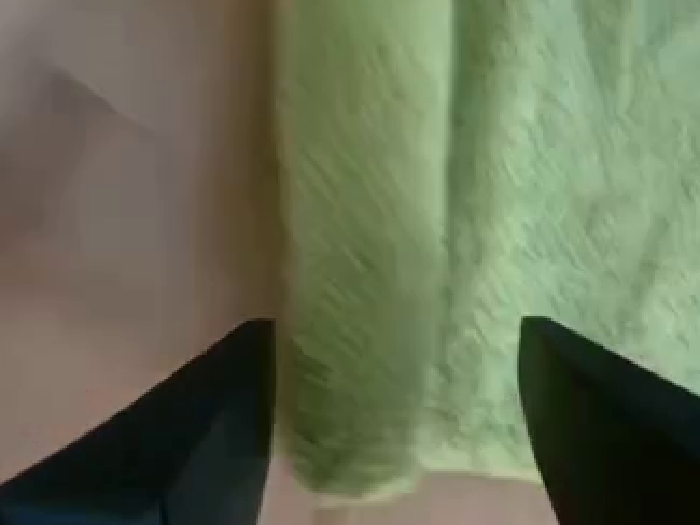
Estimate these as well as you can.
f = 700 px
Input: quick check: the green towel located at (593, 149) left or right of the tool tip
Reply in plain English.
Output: The green towel located at (593, 149) is positioned to the gripper's right.
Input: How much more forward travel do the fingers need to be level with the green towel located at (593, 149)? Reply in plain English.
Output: The along-axis distance from the fingertips to the green towel located at (593, 149) works out to 6.6 cm.
